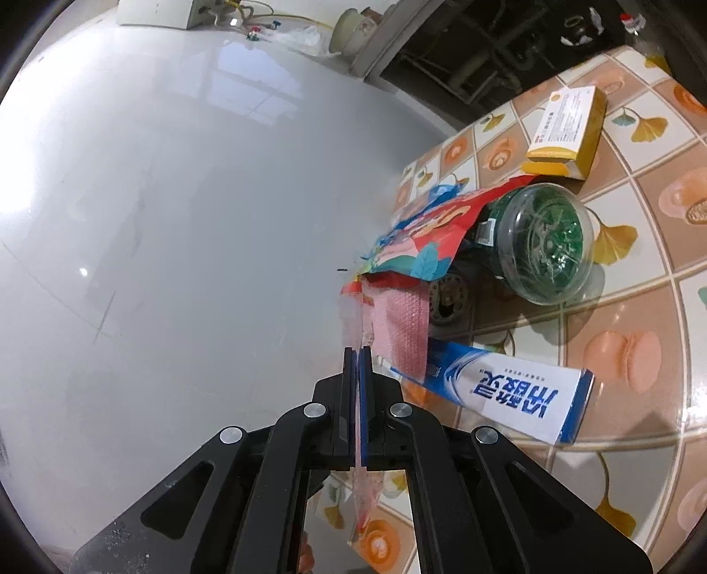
### Does the pale floor at pixel (177, 221) lie beyond 20 cm of the camera?
yes

### The yellow box at pixel (566, 128) and pixel (561, 429): which of them is farther from the lens?
the yellow box at pixel (566, 128)

### Is pixel (548, 387) nearer the camera than pixel (144, 371), or is it the reverse?
pixel (548, 387)

